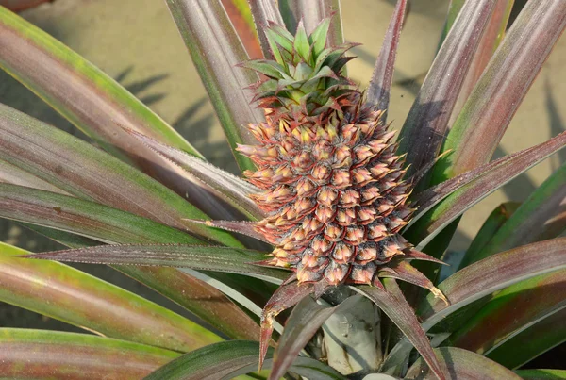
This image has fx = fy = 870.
1. What width must the gripper clear to close on the pineapple crown at (302, 73)? Answer in centimetres. No need to be exact.
It's about 7 centimetres across.
2. Work out how far the pineapple crown at (302, 73) is from the camera's viewpoint. Answer in centimetres. No need to be exact.
Approximately 50 centimetres.
3. Work out how far the pineapple crown at (302, 73) is from the reddish purple leaf at (208, 176). Answer in centimetres. No need to be exact.
Around 12 centimetres.
